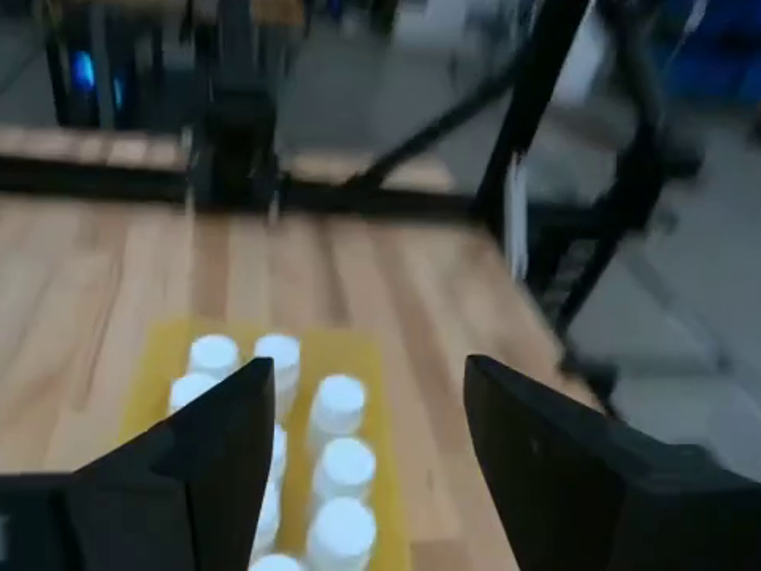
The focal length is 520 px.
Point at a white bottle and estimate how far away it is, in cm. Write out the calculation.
Pixel: (344, 528)
Edges: (309, 534), (376, 534)
Span in pixels = 376 - 309 = 67 px
True span ≈ 3.9 cm
Depth = focal length * true span / span in pixels = 520 * 3.9 / 67 = 30.3 cm
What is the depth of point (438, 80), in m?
3.904
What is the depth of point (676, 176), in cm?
73.1
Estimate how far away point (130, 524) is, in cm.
4.6
